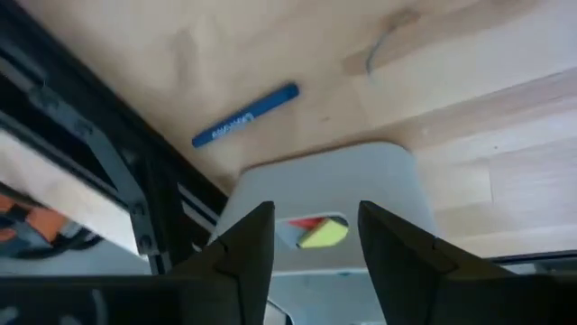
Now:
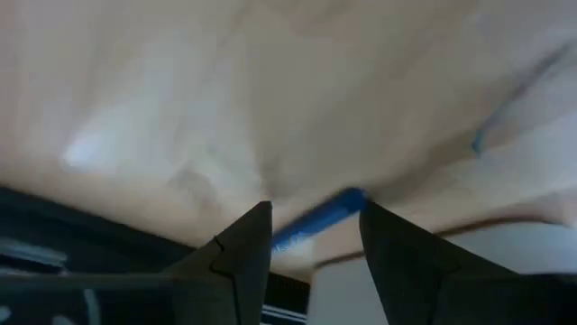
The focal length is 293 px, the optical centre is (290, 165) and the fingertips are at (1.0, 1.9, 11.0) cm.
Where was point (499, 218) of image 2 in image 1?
[374, 138]
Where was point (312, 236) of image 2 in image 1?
[250, 122]
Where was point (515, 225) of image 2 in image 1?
[384, 145]
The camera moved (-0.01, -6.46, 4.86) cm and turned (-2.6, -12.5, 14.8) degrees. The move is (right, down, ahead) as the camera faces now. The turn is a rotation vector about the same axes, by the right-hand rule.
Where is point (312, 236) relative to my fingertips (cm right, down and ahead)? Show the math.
In image 1: (250, 122)
Lens distortion: small
With the camera's turn undone = (250, 122) rotated by (2.6, 12.5, -14.8) degrees = (302, 112)
Parallax in y = 112 − 236 = -124 px
Pixels from centre = 112 − 165 = -53 px
Depth = (focal length × move down − pixels from centre × move ahead) / parallax = (293 × (-6.46) − (-53) × 4.86) / (-124) = (-1892.78 − (-257.58)) / (-124) = -1635.2 / (-124) = 13.2 cm
Right of the camera = (x − centre x) × depth / focal length = (312 − 290) × 13.2 / 293 = 1.0 cm
Down from the camera = (y − centre y) × depth / focal length = (236 − 165) × 13.2 / 293 = 3.2 cm
Offset = (right, down, depth) − fingertips = (1.0, 3.2, 13.2) − (1.0, 1.9, 11.0) = (0.0, 1.3, 2.2) cm
Between the fingers? no
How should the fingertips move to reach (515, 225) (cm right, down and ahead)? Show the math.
In image 1: (384, 145)
Lens distortion: small
With the camera's turn undone = (384, 145) rotated by (2.6, 12.5, -14.8) degrees = (450, 94)
Parallax in y = 94 − 225 = -131 px
Pixels from centre = 94 − 165 = -71 px
Depth = (focal length × move down − pixels from centre × move ahead) / parallax = (293 × (-6.46) − (-71) × 4.86) / (-131) = (-1892.78 − (-345.06)) / (-131) = -1547.72 / (-131) = 11.8 cm
Right of the camera = (x − centre x) × depth / focal length = (515 − 290) × 11.8 / 293 = 9.1 cm
Down from the camera = (y − centre y) × depth / focal length = (225 − 165) × 11.8 / 293 = 2.4 cm
Offset = (right, down, depth) − fingertips = (9.1, 2.4, 11.8) − (1.0, 1.9, 11.0) = (8.1, 0.5, 0.8) cm
Between the fingers? no
